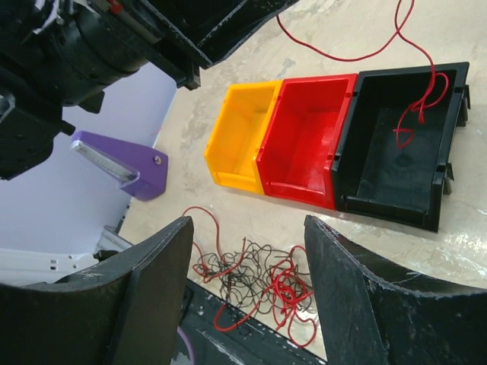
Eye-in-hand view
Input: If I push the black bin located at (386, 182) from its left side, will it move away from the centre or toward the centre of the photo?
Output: Away from the centre
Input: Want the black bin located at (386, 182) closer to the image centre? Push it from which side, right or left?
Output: Right
